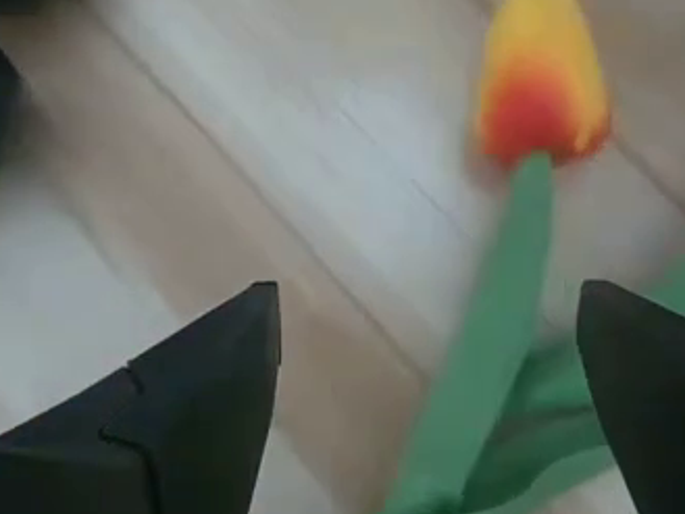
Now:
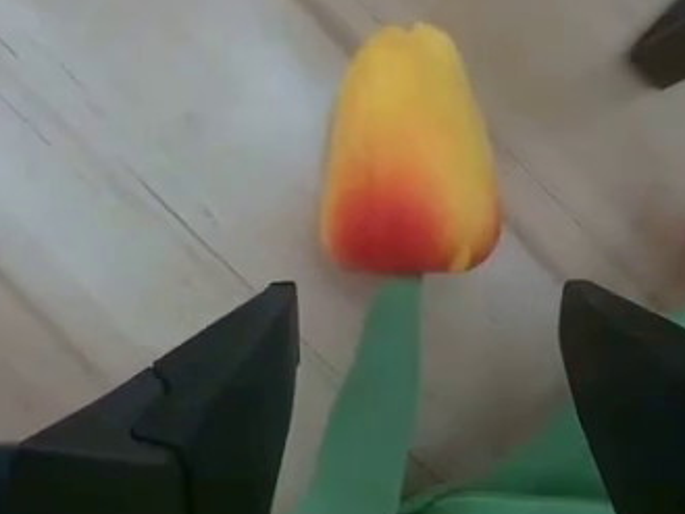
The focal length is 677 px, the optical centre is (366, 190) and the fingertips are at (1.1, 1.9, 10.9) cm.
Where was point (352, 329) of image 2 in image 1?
[492, 214]
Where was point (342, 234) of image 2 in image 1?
[492, 124]
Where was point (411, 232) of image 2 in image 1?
[544, 116]
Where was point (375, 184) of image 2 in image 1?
[519, 91]
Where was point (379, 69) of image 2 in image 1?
[517, 10]
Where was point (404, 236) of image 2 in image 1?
[540, 119]
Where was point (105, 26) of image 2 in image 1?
[315, 0]
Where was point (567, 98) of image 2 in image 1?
[664, 50]
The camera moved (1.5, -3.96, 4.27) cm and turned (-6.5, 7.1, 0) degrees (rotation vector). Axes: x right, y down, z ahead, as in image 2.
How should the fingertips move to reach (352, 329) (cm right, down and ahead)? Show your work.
Same point in image 1: (492, 214)
Lens distortion: small
Corrected for the turn = (492, 214) rotated by (6.5, -7.1, 0) degrees = (407, 137)
Shift in y = 137 - 329 = -192 px
Pixels from centre = 137 - 190 = -53 px
Depth = (focal length * move down - pixels from centre * move ahead) / shift = (677 * (-3.96) - (-53) * 4.27) / (-192) = (-2680.92 - (-226.31)) / (-192) = -2454.61 / (-192) = 12.8 cm
Right of the camera = (x - centre x) * depth / focal length = (352 - 366) * 12.8 / 677 = -0.3 cm
Down from the camera = (y - centre y) * depth / focal length = (329 - 190) * 12.8 / 677 = 2.6 cm
From the fingertips = (right, down, depth) - fingertips = (-0.3, 2.6, 12.8) - (1.1, 1.9, 10.9) = (-1.4, 0.7, 1.9) cm
If I closed now, would that point be between the fingertips? maybe
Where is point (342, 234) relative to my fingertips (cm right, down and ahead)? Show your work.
Same point in image 1: (492, 124)
Lens distortion: small
Corrected for the turn = (492, 124) rotated by (6.5, -7.1, 0) degrees = (408, 47)
Shift in y = 47 - 234 = -187 px
Pixels from centre = 47 - 190 = -143 px
Depth = (focal length * move down - pixels from centre * move ahead) / shift = (677 * (-3.96) - (-143) * 4.27) / (-187) = (-2680.92 - (-610.61)) / (-187) = -2070.31 / (-187) = 11.1 cm
Right of the camera = (x - centre x) * depth / focal length = (342 - 366) * 11.1 / 677 = -0.4 cm
Down from the camera = (y - centre y) * depth / focal length = (234 - 190) * 11.1 / 677 = 0.7 cm
From the fingertips = (right, down, depth) - fingertips = (-0.4, 0.7, 11.1) - (1.1, 1.9, 10.9) = (-1.5, -1.2, 0.2) cm
If I closed now, would that point be between the fingertips? maybe
